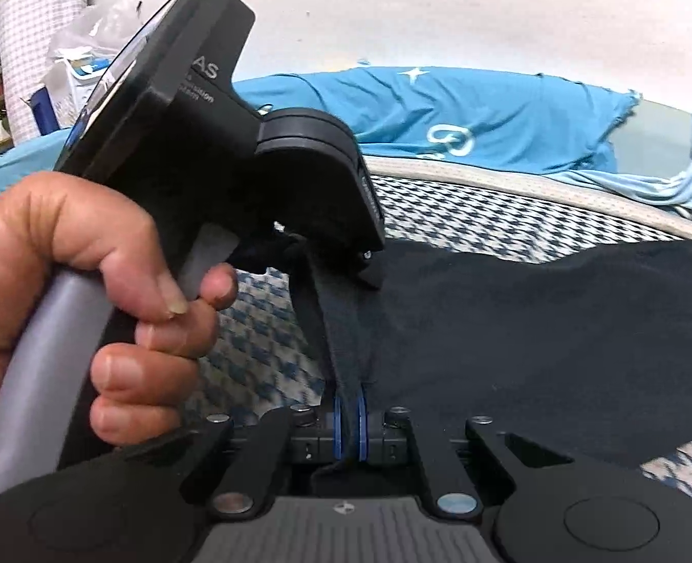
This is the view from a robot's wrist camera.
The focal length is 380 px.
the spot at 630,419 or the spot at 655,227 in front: the spot at 630,419
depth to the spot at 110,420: 3.5 in
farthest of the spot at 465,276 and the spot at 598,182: the spot at 598,182
